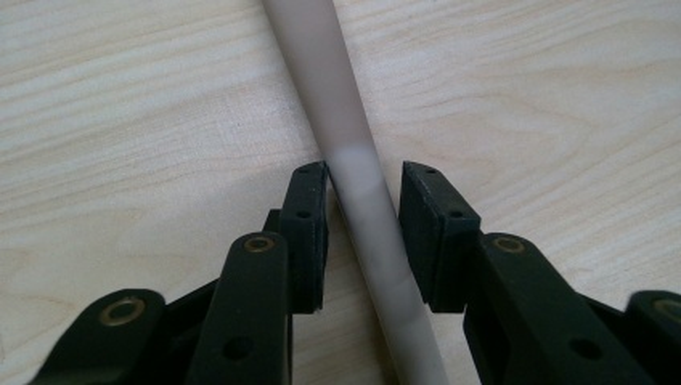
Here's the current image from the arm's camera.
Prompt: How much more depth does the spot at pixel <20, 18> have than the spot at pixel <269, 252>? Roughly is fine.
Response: 54 millimetres

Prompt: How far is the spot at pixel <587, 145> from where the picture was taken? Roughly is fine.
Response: 120 millimetres

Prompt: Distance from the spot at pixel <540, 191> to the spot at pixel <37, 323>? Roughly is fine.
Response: 170 millimetres

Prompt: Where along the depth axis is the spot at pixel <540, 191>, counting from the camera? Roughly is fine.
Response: 118 millimetres

